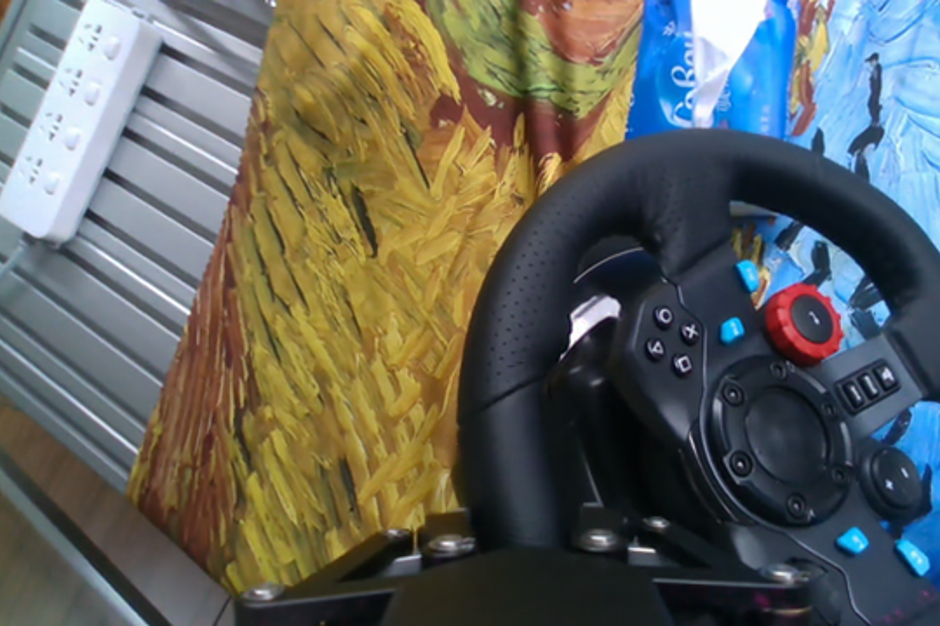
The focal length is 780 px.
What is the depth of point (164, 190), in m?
0.63
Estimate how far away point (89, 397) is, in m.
0.64
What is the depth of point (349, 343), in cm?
55.4
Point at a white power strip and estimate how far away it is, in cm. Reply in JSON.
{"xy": [110, 53], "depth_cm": 63.1}
